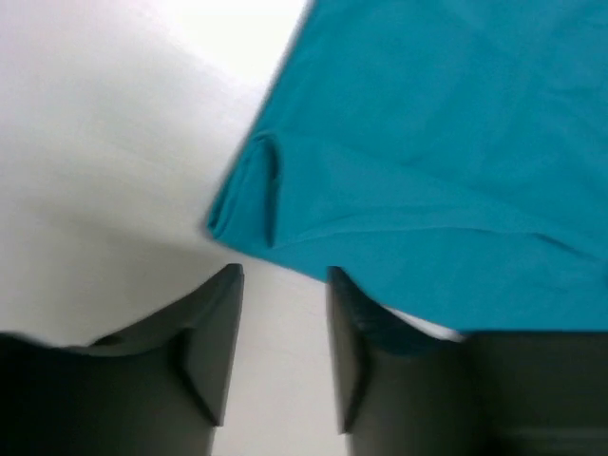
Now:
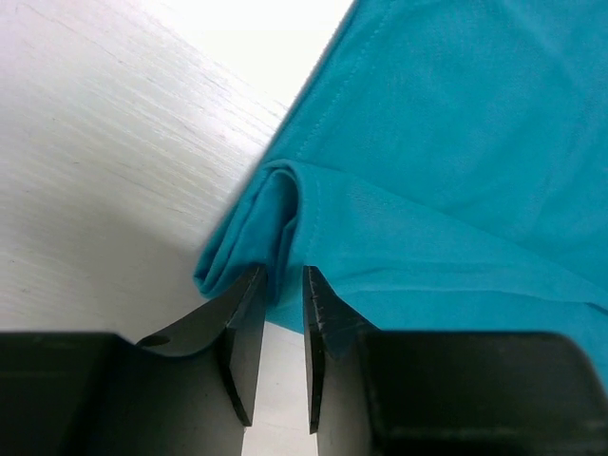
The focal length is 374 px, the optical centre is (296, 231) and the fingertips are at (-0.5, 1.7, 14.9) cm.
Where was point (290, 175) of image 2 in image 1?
[272, 143]
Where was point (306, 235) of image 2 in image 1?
[289, 190]
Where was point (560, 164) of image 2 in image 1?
[496, 118]
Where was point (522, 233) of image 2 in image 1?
[471, 178]
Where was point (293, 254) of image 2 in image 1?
[281, 204]
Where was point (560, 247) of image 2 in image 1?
[506, 188]
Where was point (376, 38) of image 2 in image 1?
[330, 31]
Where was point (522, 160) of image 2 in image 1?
[463, 117]
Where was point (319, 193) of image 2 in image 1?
[298, 156]
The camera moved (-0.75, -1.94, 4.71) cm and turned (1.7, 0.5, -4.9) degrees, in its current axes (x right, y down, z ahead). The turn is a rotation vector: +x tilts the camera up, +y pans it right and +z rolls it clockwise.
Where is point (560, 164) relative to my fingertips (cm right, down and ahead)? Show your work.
Same point in image 1: (496, 118)
Lens distortion: small
Corrected for the turn = (496, 118) rotated by (-1.7, -0.5, 4.9) degrees = (499, 148)
Parallax in x = 499 - 560 = -61 px
Pixels from centre = 499 - 296 = 203 px
Depth = (focal length * move right - pixels from centre * move ahead) / parallax = (374 * (-0.75) - 203 * 4.71) / (-61) = (-280.5 - 956.13) / (-61) = -1236.63 / (-61) = 20.3 cm
Right of the camera ≈ 14.5 cm
Down from the camera ≈ -3.7 cm
From the fingertips = (right, down, depth) - fingertips = (14.5, -3.7, 20.3) - (-0.5, 1.7, 14.9) = (15.0, -5.4, 5.4) cm
Would the fingertips close on that exact spot? no
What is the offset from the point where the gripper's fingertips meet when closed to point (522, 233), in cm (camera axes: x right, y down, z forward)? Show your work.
Same point in image 1: (471, 178)
Lens distortion: small
Corrected for the turn = (471, 178) rotated by (-1.7, -0.5, 4.9) degrees = (470, 204)
Parallax in x = 470 - 522 = -52 px
Pixels from centre = 470 - 296 = 174 px
Depth = (focal length * move right - pixels from centre * move ahead) / parallax = (374 * (-0.75) - 174 * 4.71) / (-52) = (-280.5 - 819.54) / (-52) = -1100.04 / (-52) = 21.2 cm
Right of the camera ≈ 13.0 cm
Down from the camera ≈ 0.1 cm
From the fingertips = (right, down, depth) - fingertips = (13.0, 0.1, 21.2) - (-0.5, 1.7, 14.9) = (13.5, -1.6, 6.3) cm
Would the fingertips close on that exact spot? no
